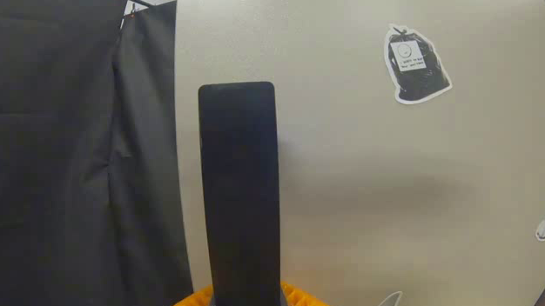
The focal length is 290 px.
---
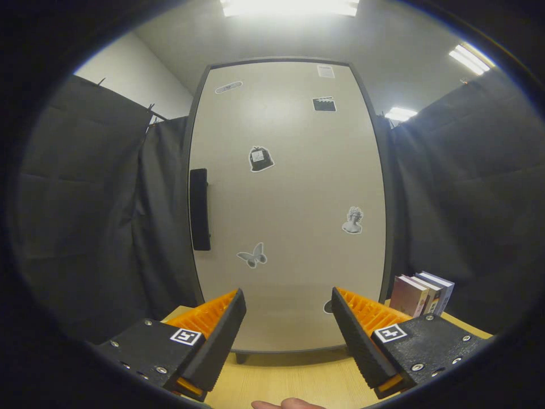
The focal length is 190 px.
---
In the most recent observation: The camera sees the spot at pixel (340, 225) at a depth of 29 centimetres.
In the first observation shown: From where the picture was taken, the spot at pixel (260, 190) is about 12 centimetres away.
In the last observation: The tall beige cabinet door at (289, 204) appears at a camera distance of 29 centimetres.
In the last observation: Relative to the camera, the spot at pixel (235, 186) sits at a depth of 30 centimetres.
